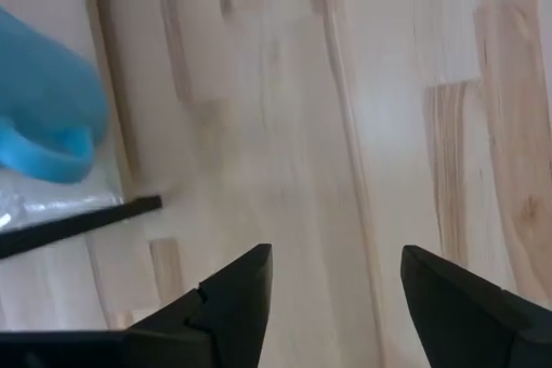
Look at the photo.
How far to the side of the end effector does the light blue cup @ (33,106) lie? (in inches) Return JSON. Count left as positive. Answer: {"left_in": 5.2}
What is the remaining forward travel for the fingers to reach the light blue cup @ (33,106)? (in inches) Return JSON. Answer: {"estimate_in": 2.5}
